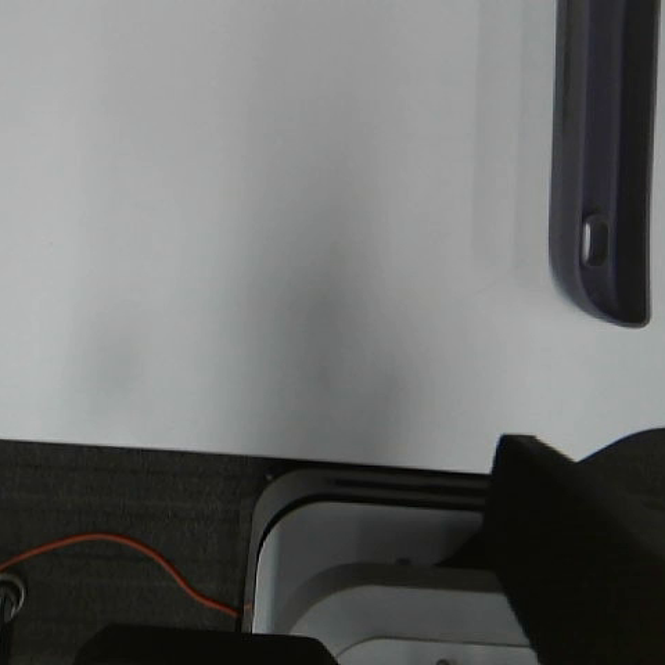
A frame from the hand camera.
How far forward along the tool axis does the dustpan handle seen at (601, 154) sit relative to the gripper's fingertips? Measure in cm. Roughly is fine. 15
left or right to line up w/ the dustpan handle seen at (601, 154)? right
